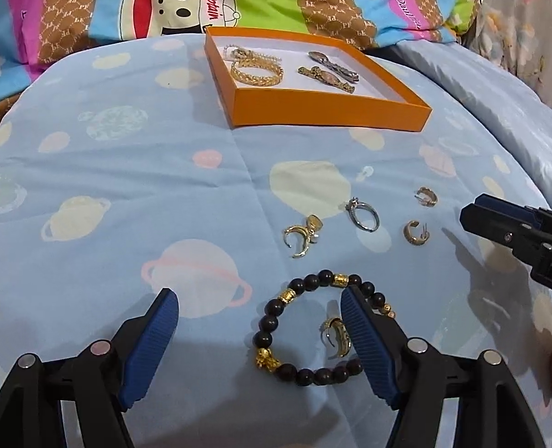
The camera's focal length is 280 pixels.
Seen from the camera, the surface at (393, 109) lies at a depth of 23.1 centimeters.
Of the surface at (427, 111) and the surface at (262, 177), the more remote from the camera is the surface at (427, 111).
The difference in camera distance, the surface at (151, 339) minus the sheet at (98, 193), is -6.2 centimeters.
